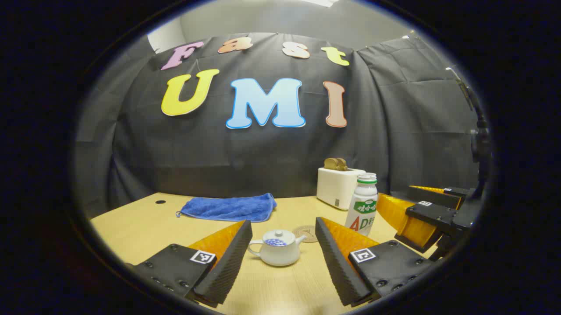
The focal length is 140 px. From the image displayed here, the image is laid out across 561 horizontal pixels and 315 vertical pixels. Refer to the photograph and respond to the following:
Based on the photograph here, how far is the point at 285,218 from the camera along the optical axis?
0.47 metres

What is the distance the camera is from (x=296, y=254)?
217 mm

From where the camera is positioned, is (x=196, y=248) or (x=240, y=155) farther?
(x=240, y=155)

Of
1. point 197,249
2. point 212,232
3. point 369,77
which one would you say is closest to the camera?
point 197,249

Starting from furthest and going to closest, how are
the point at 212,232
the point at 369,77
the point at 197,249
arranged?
the point at 369,77 > the point at 212,232 > the point at 197,249

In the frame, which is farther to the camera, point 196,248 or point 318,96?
point 318,96

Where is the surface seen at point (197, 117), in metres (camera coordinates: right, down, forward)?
(-0.438, -0.255, 0.605)

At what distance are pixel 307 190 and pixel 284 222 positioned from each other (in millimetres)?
305

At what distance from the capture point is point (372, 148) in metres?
0.72

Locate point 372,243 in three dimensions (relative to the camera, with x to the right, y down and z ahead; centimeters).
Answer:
(7.1, 7.4, 7.0)

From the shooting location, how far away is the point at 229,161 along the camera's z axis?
0.64m

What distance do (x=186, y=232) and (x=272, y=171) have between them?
1.625ft

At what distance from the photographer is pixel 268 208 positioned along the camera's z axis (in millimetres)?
500

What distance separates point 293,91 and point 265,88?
0.507ft

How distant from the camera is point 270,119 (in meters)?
0.67

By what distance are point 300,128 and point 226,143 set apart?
380 mm

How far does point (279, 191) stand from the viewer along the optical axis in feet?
2.25

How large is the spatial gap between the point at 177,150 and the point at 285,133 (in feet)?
1.91

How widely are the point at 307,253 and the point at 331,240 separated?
253 millimetres

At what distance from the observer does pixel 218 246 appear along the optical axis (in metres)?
0.08

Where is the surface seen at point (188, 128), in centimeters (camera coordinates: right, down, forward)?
(-48.4, -18.4, 59.5)

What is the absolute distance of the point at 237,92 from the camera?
643mm

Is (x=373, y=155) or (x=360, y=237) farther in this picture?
(x=373, y=155)
